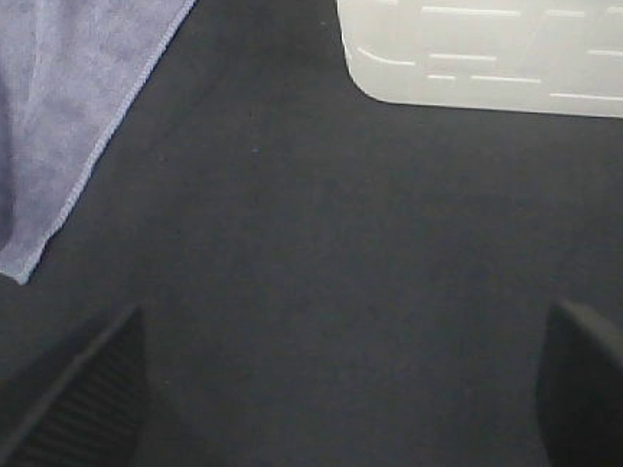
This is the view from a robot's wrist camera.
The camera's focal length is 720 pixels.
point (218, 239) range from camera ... 44.3cm.
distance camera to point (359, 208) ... 44.4cm.
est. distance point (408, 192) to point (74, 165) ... 21.1cm.
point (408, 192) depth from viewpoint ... 44.5cm.
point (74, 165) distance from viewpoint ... 46.1cm.
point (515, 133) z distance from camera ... 45.2cm.
